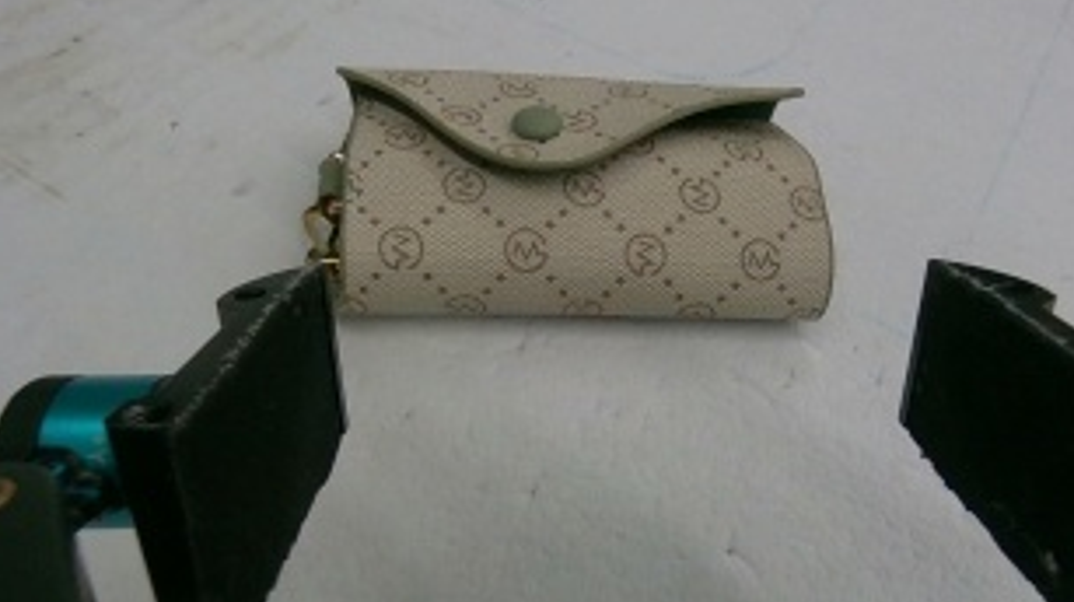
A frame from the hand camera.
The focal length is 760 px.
Sanity check: how long is the beige pouch at (533, 194) really?
Answer:
~0.104 metres.
Compute the depth of the beige pouch at (533, 194) in camera coordinates.
Answer:
~0.151 metres.
